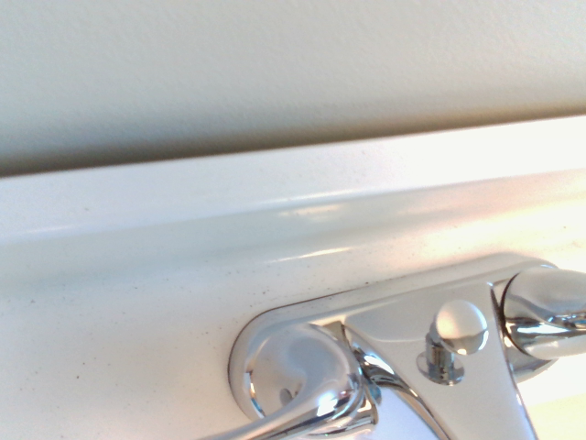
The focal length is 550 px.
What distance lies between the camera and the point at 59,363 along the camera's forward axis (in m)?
0.217

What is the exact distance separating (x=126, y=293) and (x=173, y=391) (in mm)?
46

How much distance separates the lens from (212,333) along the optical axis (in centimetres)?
23.1

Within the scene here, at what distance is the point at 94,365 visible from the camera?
22.1 cm

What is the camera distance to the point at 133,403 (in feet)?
0.740

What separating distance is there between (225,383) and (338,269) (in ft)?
0.222

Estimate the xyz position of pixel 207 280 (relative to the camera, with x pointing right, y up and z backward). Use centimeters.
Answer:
(-3.5, -2.7, -22.7)

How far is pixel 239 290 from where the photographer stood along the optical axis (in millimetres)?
231

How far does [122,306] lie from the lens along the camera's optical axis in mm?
220

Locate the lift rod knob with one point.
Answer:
[461,327]

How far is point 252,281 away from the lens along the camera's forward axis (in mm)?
232

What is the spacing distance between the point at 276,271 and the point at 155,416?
3.00 inches

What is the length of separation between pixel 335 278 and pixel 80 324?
10.5cm

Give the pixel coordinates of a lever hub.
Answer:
(302,385)

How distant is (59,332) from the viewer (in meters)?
0.216

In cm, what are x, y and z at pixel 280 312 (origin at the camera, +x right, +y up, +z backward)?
(-0.6, -4.1, -23.6)
